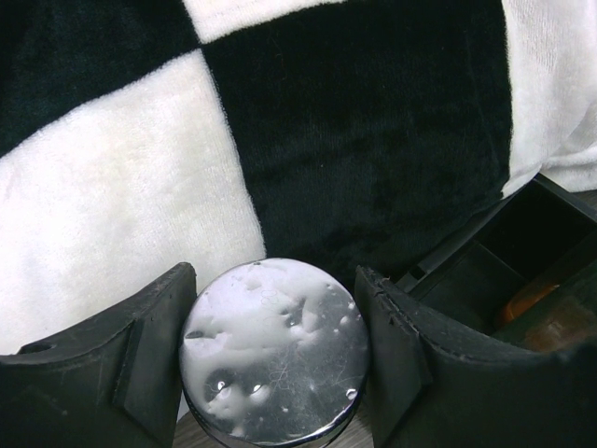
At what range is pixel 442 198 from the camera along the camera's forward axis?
0.698ft

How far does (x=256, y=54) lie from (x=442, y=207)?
125 millimetres

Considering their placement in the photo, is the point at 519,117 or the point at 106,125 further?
the point at 519,117

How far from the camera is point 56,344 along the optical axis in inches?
2.88

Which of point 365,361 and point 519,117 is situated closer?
point 365,361

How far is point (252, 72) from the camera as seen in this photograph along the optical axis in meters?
0.150

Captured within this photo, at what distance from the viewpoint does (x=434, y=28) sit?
0.592ft

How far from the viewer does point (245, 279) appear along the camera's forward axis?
12.8 centimetres

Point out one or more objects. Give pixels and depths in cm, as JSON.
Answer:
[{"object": "black bin", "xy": [530, 225], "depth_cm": 28.2}, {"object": "silver-lidded shaker jar", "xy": [275, 350], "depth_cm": 11.5}]

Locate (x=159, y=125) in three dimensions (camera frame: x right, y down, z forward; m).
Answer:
(-0.051, -0.036, 0.144)

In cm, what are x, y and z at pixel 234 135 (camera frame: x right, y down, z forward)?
(-2.5, -3.4, 15.4)

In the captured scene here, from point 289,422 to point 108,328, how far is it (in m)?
0.052

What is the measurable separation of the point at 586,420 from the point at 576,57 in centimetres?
23.2

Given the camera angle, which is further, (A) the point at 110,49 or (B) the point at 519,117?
(B) the point at 519,117

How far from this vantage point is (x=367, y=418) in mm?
245

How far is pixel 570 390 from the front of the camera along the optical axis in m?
0.045

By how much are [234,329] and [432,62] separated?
0.475ft

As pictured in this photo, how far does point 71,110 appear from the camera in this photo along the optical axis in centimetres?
13.9
